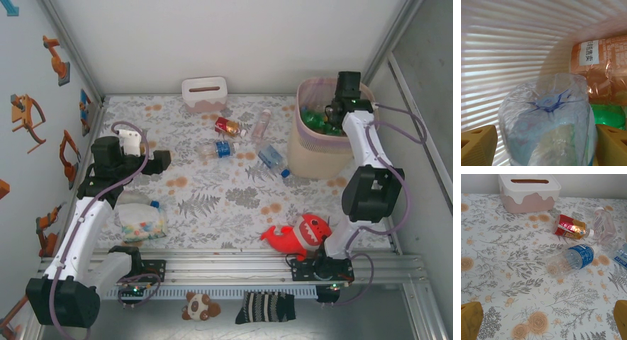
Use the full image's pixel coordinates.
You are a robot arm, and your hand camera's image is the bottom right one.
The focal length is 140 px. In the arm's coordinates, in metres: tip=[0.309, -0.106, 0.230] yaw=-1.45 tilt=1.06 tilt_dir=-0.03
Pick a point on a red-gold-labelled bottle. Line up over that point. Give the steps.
Red-gold-labelled bottle: at (571, 229)
Where the gripper would land: (520, 335)
Offset right in the picture ≈ 0.122 m
Offset up in the picture ≈ 0.281 m
Picture right, in the arm's axes = (cos(yaw), sin(yaw)) = (cos(-1.45), sin(-1.45)) = (0.121, -0.993)
Picture up, in the arm's axes = (-sin(yaw), cos(yaw)) = (0.993, 0.121)
Move = offset right * picture right + offset up * picture up = 0.122 * (0.121, -0.993) + 0.281 * (0.993, 0.121) = (0.294, -0.087) m
Target = tip + move = (0.309, -0.106) + (0.294, -0.087) = (0.603, -0.193) m
Distance to move = sqrt(0.294^2 + (-0.087)^2) = 0.307 m
Already lined up (within 0.02 m)? 0.307 >= 0.02, so no
